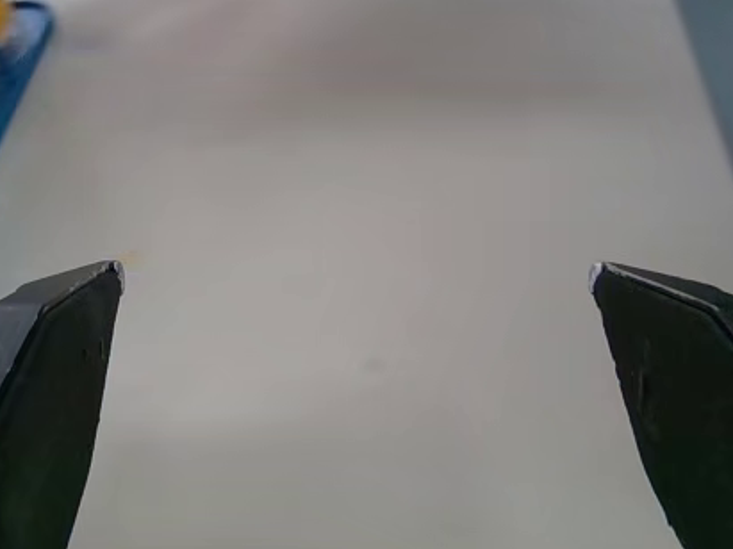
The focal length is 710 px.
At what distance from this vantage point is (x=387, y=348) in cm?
20.6

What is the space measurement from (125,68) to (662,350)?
10.21 inches

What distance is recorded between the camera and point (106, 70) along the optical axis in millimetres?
287

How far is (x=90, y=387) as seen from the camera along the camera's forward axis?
0.085 m

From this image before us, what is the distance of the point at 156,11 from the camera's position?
30.6 cm

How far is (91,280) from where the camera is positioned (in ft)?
0.282

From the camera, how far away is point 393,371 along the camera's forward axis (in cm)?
20.2

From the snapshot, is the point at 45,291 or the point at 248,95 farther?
the point at 248,95

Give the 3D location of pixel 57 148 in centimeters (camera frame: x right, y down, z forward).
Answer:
(-12.1, -4.9, 26.5)

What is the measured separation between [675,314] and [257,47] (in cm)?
23.7

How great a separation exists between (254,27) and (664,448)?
253mm

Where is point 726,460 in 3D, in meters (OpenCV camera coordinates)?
(0.037, 0.019, 0.077)

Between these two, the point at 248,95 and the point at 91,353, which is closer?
the point at 91,353

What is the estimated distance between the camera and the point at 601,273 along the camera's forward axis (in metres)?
0.101

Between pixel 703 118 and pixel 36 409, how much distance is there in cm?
24.2

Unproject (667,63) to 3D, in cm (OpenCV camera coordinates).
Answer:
(10.9, -7.7, 26.5)

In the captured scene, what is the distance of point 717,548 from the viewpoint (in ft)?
0.261

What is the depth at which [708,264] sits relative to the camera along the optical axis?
21.7 centimetres

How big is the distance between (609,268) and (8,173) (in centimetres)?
23.8

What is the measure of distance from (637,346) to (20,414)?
0.074 meters
